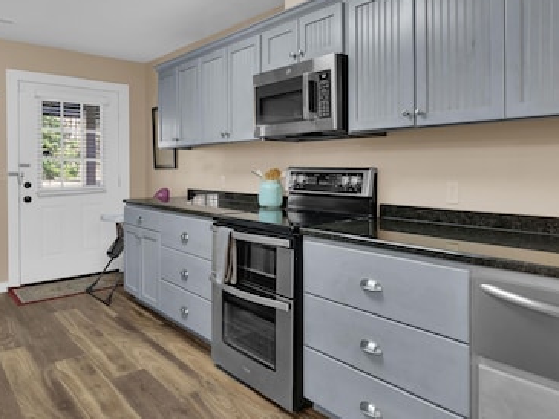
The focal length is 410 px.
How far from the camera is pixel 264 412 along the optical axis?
2179 mm

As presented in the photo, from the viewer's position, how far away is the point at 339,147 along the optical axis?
2684 millimetres

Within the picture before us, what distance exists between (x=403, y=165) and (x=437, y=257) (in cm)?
96

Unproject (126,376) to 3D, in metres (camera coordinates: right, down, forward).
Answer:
(-0.85, 0.96, 2.66)

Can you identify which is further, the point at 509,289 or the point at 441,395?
the point at 441,395

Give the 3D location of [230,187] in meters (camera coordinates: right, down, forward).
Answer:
(-0.40, -0.21, 3.86)

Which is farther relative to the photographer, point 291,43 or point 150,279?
point 150,279

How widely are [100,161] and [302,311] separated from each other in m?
3.80

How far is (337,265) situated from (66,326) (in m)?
2.60

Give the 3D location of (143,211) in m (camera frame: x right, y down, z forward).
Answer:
(-1.07, 0.00, 3.65)

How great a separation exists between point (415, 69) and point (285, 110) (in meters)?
0.94

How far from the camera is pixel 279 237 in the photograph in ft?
6.78

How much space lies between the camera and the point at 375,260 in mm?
1624

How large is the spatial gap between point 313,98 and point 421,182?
76 cm

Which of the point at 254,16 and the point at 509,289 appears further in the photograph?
the point at 254,16

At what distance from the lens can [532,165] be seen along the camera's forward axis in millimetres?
1690

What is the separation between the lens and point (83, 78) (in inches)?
190

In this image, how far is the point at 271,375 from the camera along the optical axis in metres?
2.18

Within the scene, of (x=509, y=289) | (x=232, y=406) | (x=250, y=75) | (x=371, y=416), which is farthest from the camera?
(x=250, y=75)

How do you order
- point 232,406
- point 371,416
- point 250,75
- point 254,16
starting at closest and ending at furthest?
point 371,416
point 232,406
point 250,75
point 254,16

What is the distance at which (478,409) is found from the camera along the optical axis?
4.35ft

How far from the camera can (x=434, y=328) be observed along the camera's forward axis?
1433 mm

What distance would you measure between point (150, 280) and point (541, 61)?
312 cm
